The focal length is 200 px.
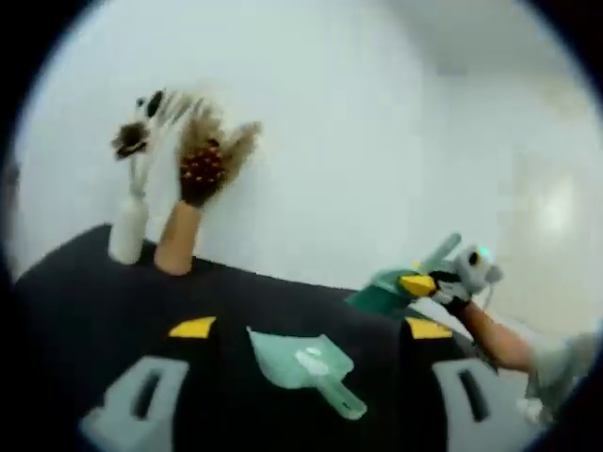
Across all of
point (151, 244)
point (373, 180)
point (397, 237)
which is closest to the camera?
point (151, 244)

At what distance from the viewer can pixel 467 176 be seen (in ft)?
2.393

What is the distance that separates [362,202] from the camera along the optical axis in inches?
28.62

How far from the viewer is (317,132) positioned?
0.572 metres

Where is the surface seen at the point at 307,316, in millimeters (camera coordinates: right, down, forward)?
(-8, 196, 410)

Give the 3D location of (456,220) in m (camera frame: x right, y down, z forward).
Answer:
(0.678, -0.036, 0.742)

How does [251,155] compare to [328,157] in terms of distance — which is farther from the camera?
[328,157]

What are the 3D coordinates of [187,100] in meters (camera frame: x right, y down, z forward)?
(-0.216, -0.225, 0.242)

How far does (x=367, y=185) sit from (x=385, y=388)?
0.662m

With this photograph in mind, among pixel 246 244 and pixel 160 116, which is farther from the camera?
pixel 246 244

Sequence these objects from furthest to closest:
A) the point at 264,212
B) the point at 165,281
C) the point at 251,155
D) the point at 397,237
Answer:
the point at 397,237 → the point at 264,212 → the point at 251,155 → the point at 165,281

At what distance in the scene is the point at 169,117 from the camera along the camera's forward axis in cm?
23.2

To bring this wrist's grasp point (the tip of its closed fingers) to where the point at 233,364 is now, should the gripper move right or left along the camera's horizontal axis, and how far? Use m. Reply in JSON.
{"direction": "left", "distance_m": 0.092}

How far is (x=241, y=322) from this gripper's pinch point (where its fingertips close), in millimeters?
223

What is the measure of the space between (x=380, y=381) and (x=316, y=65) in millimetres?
852

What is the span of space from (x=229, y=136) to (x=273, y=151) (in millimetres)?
142

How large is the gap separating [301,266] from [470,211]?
791 mm

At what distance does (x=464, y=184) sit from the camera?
29.04 inches

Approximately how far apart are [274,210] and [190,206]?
26.9cm

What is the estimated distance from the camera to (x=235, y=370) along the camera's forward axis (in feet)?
0.575

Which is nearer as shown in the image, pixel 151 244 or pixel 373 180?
pixel 151 244

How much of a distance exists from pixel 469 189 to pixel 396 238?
0.460 m

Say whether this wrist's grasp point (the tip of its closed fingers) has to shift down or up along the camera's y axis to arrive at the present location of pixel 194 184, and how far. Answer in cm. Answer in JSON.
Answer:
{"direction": "up", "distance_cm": 12.9}

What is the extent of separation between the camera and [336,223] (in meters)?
0.686

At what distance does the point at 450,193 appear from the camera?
795 millimetres

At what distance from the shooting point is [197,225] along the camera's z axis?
34.6 cm

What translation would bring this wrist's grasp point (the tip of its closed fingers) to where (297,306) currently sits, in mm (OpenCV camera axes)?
(-31, 136, 324)
